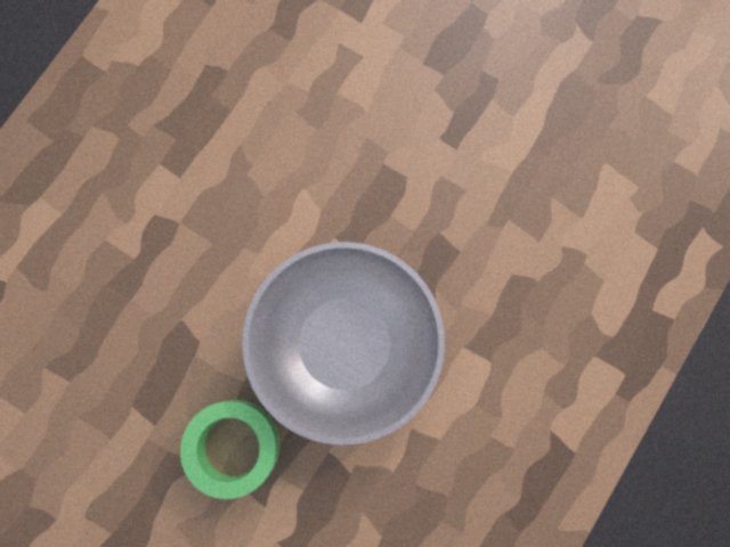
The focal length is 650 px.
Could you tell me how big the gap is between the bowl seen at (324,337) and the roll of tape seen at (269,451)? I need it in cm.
Roughly 0.8 centimeters.
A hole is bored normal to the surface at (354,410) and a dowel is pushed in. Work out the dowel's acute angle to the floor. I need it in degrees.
Roughly 49°.
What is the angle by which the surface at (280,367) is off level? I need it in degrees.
Roughly 42°.
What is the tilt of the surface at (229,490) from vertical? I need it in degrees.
Roughly 90°.
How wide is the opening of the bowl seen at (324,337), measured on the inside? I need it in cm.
Roughly 9.5 centimeters.
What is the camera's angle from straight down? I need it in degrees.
Roughly 9°.
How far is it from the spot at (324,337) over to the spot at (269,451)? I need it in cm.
Roughly 6.6 centimeters.
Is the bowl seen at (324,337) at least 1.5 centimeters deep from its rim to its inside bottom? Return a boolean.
True
